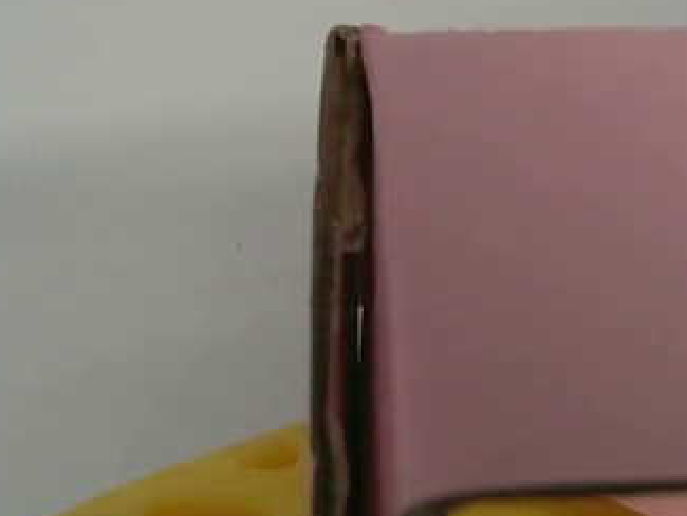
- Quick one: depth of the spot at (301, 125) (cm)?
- 33.5 centimeters
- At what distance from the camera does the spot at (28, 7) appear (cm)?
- 37.7 centimeters
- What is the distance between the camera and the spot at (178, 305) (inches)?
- 11.3 inches
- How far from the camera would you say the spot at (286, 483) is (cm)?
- 7.9 centimeters
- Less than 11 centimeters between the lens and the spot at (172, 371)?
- no
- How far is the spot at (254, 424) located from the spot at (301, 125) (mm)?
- 127 millimeters
